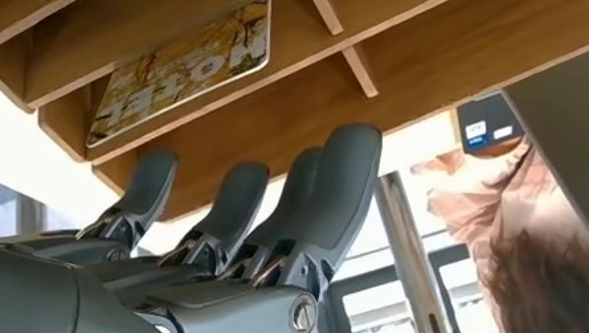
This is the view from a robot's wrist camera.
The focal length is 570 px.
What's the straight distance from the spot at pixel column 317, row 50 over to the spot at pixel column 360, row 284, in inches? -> about 120.7 in
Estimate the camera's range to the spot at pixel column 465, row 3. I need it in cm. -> about 18.8 cm
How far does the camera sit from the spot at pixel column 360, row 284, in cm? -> about 314.0 cm
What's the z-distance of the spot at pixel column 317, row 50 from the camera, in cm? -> about 16.9 cm
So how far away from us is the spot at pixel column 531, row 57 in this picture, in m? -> about 0.174 m
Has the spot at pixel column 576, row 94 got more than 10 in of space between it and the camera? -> no
